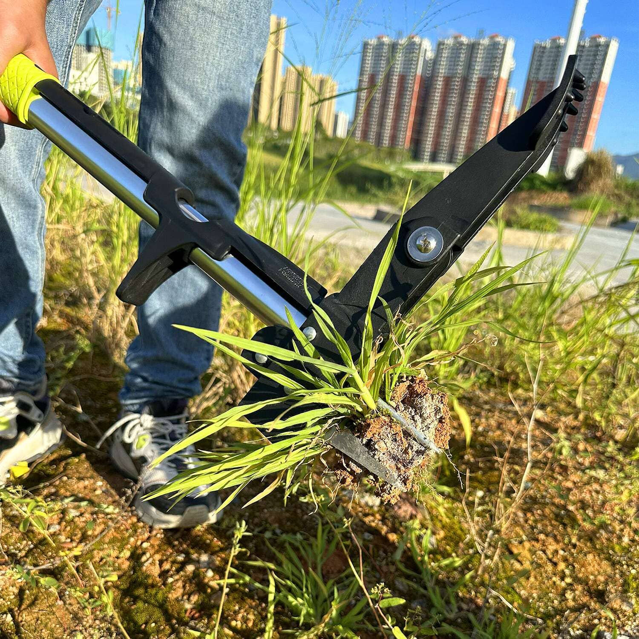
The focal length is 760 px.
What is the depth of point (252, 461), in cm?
73.5
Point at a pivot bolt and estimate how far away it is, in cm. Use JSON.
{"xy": [424, 244], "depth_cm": 70.4}
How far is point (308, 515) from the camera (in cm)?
96.6
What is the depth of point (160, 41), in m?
0.888
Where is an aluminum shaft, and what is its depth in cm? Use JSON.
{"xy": [136, 202], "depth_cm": 77.0}
